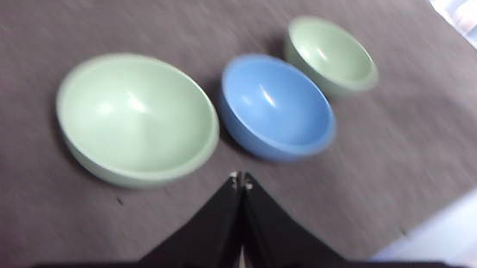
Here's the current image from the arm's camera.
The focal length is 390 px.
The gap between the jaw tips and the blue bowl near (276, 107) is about 36.7 cm.
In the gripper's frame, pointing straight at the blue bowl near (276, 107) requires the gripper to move down.
